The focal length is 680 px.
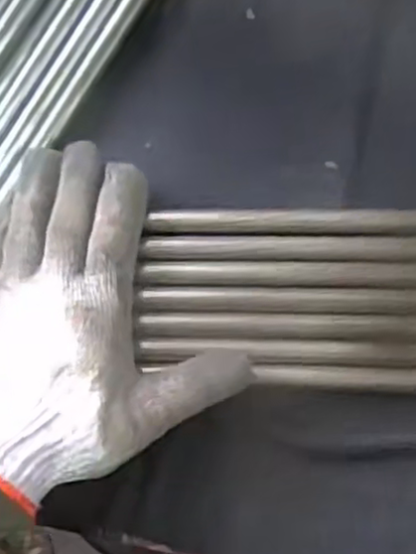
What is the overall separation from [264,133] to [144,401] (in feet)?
0.564

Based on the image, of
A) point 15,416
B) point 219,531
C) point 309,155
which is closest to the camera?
point 15,416

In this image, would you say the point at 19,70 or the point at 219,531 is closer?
the point at 219,531

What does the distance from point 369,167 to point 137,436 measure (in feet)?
0.646

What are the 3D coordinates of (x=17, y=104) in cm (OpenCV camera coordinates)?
(-10.9, -9.7, 41.9)

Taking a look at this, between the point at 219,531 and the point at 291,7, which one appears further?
the point at 291,7

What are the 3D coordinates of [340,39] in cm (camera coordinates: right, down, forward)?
(7.7, -13.5, 41.6)

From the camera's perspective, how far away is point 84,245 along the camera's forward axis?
0.368 metres

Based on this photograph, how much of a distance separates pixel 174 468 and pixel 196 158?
0.580 feet

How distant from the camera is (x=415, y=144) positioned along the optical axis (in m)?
0.392

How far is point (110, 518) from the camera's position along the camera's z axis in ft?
1.183

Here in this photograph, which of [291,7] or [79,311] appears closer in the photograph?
[79,311]

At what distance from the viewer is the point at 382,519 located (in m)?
0.337

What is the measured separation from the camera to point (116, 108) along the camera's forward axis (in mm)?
420

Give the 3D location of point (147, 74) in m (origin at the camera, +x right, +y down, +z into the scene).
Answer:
(-0.035, -0.117, 0.426)

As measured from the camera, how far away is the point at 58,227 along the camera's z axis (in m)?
0.374

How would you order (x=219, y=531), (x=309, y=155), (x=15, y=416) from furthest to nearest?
1. (x=309, y=155)
2. (x=219, y=531)
3. (x=15, y=416)

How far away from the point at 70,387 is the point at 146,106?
18.1 centimetres

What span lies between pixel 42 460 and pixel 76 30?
0.831ft

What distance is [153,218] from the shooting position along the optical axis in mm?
387

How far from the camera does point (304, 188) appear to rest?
39.2 centimetres

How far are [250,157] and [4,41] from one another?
158 mm

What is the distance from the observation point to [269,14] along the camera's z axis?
0.424 m
